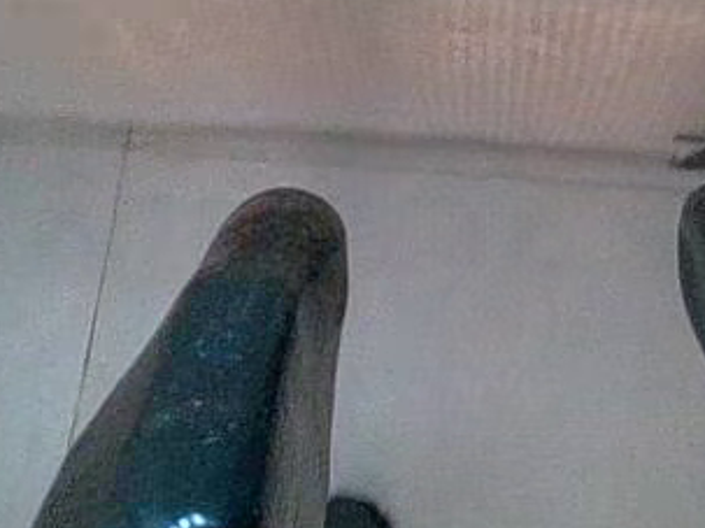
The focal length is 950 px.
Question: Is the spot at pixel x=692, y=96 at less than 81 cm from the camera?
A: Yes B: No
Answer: A

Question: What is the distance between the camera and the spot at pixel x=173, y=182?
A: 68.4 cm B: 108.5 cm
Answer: A

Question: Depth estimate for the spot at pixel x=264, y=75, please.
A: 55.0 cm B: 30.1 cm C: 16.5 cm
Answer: A

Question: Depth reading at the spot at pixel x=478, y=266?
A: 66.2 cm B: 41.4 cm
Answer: A

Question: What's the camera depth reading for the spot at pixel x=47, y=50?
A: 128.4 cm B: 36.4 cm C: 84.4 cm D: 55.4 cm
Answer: D

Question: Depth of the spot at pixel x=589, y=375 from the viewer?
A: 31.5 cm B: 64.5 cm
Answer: B

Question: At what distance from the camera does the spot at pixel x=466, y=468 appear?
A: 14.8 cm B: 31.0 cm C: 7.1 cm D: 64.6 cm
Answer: D

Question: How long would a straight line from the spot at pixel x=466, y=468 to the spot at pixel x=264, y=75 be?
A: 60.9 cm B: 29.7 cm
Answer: B

